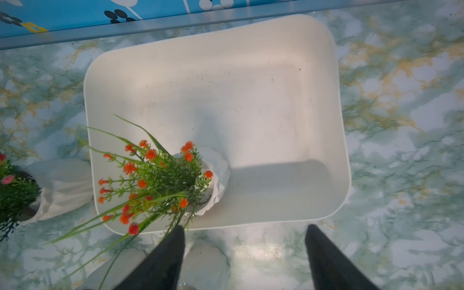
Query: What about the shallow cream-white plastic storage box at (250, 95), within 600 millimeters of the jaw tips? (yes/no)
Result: yes
